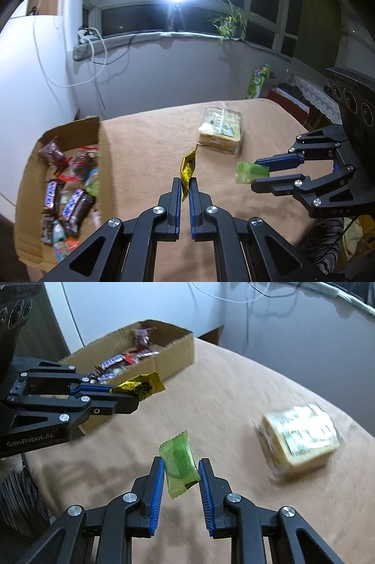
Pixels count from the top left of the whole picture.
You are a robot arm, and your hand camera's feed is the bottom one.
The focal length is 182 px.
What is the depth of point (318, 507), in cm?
17.0
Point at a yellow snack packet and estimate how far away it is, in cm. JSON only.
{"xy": [139, 386], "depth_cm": 18.5}
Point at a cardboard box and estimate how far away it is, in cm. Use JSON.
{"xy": [175, 354], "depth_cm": 32.8}
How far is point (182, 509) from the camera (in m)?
0.199
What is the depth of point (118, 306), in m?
0.420
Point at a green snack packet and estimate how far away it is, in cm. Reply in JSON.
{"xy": [179, 466], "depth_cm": 12.6}
